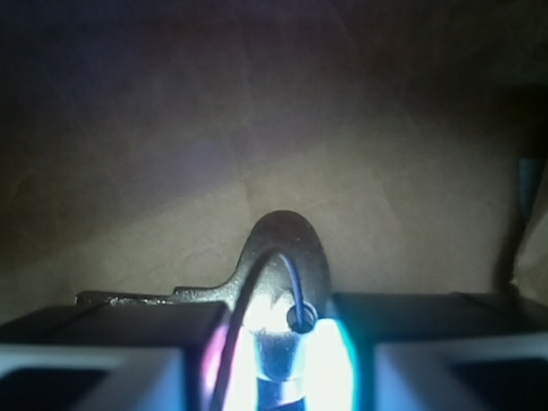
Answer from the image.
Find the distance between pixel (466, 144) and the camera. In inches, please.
Somewhere near 3.3 in.
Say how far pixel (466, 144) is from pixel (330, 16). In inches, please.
It comes to 1.8 in.
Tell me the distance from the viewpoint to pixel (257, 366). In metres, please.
0.070 m, roughly.
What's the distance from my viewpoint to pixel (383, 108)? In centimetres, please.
The camera is 8.1 cm from pixel (383, 108).
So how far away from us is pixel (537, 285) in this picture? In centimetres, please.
Somewhere near 7.5 cm.
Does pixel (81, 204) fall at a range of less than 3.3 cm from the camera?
No
